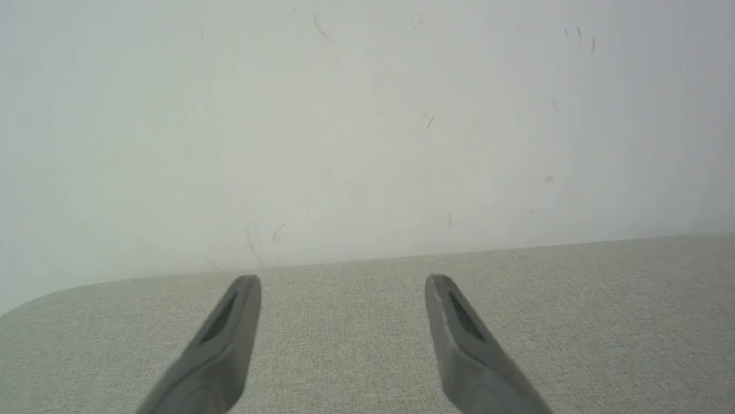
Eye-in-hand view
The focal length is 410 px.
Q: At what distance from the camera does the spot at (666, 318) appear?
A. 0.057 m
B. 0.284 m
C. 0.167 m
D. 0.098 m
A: B. 0.284 m
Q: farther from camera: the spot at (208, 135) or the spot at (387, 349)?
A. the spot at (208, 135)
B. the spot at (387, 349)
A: A. the spot at (208, 135)
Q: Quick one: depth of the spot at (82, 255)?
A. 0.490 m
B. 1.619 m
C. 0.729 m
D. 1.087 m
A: A. 0.490 m
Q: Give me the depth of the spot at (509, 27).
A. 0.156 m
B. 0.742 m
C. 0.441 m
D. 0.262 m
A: C. 0.441 m
